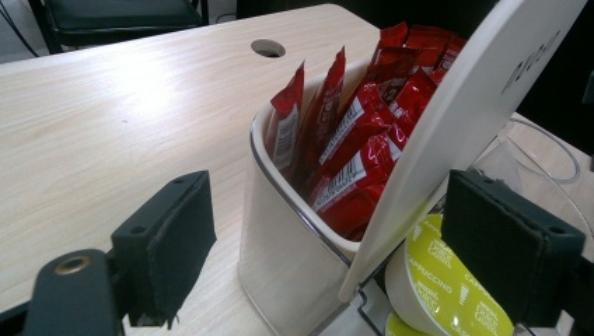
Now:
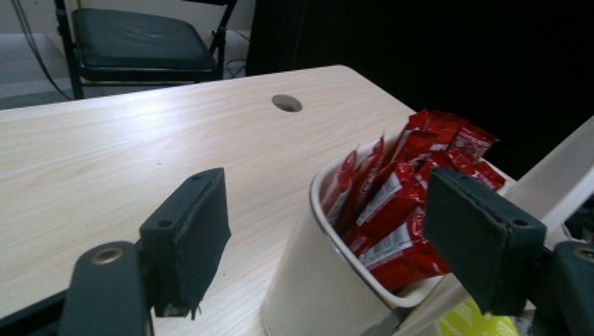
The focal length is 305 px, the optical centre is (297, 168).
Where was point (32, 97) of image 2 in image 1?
hidden
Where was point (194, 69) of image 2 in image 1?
[176, 25]
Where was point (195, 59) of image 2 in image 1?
[177, 14]
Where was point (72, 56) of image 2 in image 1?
[43, 20]
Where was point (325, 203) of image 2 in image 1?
[268, 138]
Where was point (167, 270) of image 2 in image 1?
on the gripper
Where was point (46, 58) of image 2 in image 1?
[24, 26]
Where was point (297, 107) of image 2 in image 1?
[280, 51]
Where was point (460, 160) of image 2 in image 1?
hidden
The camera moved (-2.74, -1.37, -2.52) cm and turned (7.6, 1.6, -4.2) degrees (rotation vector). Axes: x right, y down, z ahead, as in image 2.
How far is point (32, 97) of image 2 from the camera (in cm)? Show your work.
Same point in image 1: hidden, so can't triangulate
Estimated depth ~ 110.2 cm
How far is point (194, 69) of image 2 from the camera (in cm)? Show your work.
Same point in image 1: (176, 25)
Lens distortion: small
With the camera's turn undone = (176, 25) rotated by (-7.6, -1.6, 4.2) degrees = (182, 62)
Shift in x = 182 - 194 = -12 px
Pixels from centre = 182 - 297 = -115 px
Depth = (focal length * move right - pixels from centre * move ahead) / shift = (305 * (-2.74) - (-115) * (-2.52)) / (-12) = (-835.7 - 289.8) / (-12) = -1125.5 / (-12) = 93.8 cm
